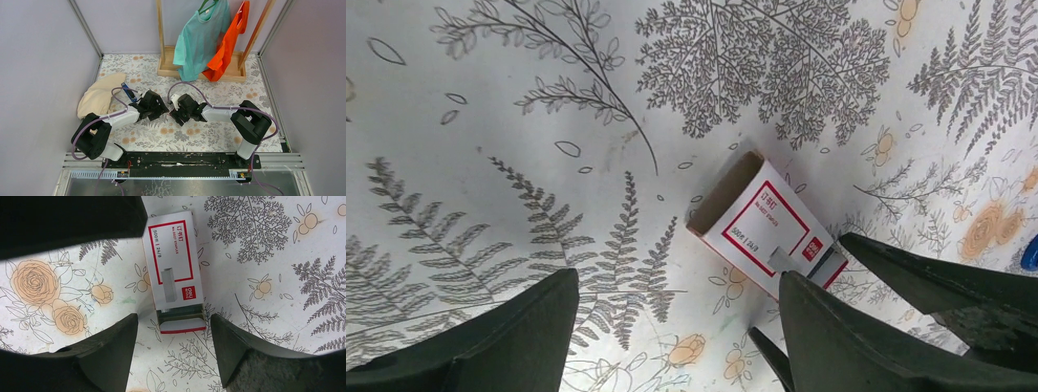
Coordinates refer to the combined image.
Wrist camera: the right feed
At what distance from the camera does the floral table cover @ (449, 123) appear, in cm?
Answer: approx. 12.0 centimeters
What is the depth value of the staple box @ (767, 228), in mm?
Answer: approx. 188 millimeters
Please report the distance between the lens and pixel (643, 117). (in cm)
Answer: approx. 14.9 centimeters
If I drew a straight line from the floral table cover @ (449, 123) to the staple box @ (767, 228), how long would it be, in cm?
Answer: approx. 12.2 centimeters
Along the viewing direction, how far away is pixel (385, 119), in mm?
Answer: approx. 113 millimeters
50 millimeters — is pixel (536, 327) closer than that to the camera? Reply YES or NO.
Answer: NO
